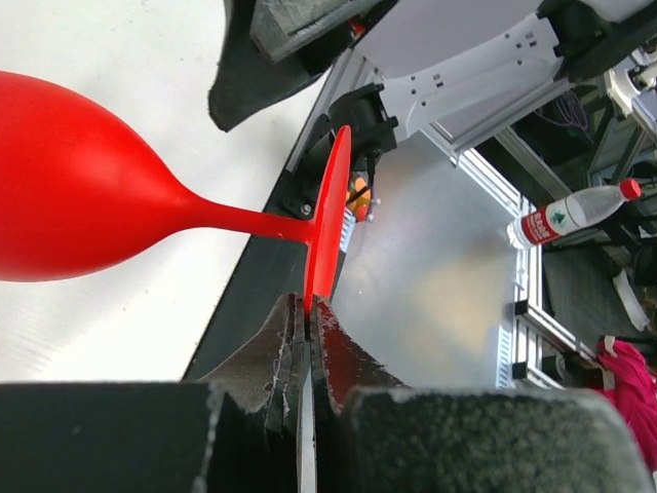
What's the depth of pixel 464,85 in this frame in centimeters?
49.0
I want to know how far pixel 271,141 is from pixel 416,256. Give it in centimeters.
28.8
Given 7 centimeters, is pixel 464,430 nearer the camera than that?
yes
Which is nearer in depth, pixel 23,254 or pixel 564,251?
pixel 23,254
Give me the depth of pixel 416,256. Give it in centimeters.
71.1
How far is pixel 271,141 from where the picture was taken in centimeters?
60.6
